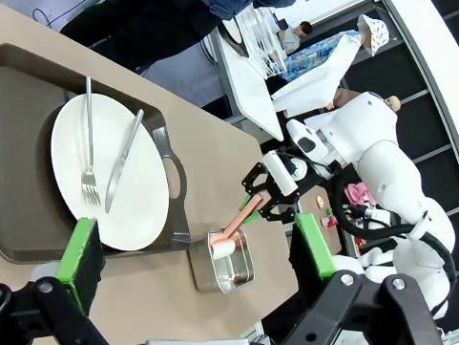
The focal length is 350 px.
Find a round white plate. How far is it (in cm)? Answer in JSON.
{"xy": [134, 223], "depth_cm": 52.4}
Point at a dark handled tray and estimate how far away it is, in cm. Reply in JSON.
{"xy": [32, 223], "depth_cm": 38.3}
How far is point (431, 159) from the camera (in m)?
3.372
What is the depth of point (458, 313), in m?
2.758
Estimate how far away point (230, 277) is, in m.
0.722
